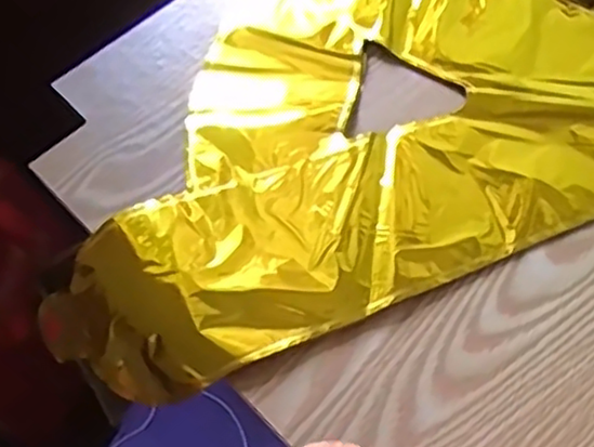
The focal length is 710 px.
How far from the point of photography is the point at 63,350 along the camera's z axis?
425 mm

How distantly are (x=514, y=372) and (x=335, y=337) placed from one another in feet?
0.297

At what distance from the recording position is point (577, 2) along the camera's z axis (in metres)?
0.453

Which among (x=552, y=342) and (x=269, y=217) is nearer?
(x=552, y=342)

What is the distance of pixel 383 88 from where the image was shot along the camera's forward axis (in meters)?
0.433

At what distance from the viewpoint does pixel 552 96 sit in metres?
0.411

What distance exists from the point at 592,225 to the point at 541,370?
88mm

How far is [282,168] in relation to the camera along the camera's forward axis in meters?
0.411

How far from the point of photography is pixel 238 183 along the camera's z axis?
1.343ft

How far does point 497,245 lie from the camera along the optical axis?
367mm

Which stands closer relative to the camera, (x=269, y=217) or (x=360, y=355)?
(x=360, y=355)

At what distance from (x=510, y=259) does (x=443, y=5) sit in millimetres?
183

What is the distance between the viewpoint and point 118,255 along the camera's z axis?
393mm

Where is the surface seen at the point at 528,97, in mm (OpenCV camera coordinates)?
(139, -75, 414)

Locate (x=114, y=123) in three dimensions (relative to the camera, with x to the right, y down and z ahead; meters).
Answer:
(-0.106, -0.058, 0.449)

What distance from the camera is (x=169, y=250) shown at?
0.388 metres

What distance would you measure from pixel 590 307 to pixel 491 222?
68 mm

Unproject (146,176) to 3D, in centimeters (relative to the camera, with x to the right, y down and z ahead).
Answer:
(-8.4, -2.6, 42.7)

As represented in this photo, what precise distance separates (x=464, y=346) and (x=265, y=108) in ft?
0.616

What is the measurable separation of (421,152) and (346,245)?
0.072 metres
